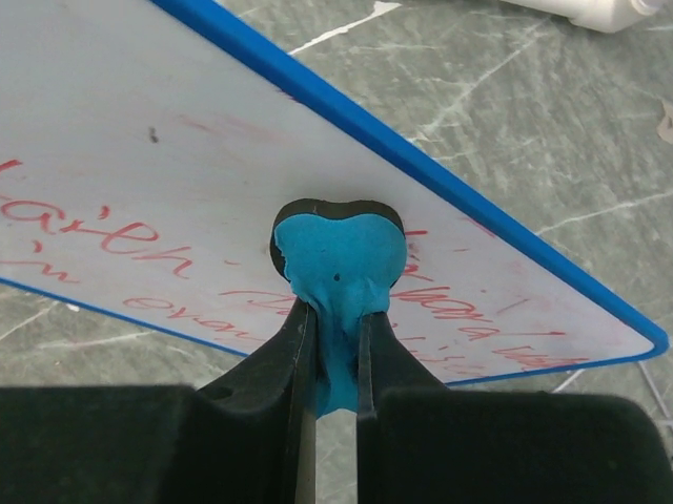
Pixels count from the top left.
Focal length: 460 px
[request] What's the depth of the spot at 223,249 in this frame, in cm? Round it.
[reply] That's 17 centimeters.
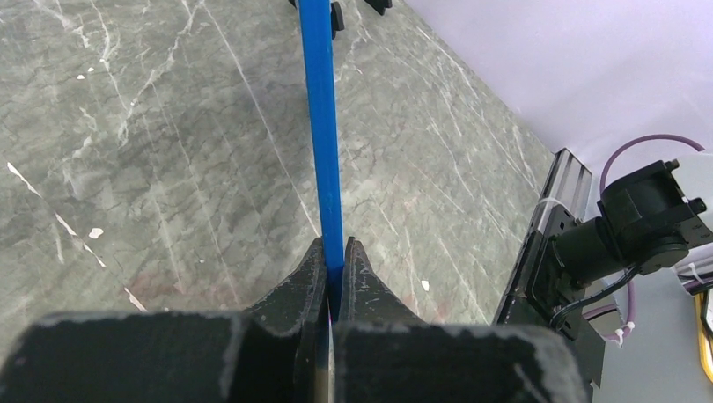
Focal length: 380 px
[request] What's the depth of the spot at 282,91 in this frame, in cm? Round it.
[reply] That's 36 centimeters.
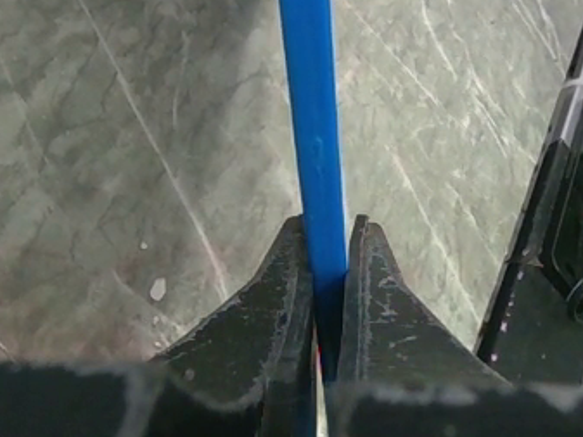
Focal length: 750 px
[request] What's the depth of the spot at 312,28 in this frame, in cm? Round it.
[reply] That's 8 centimeters.
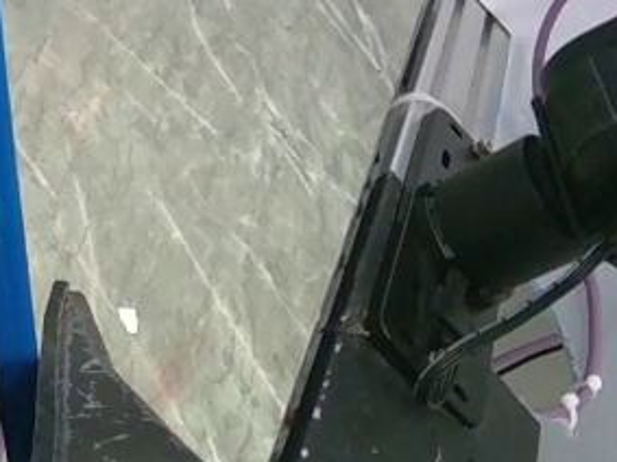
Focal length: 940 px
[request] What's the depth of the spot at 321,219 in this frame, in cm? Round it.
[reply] That's 45 centimeters.
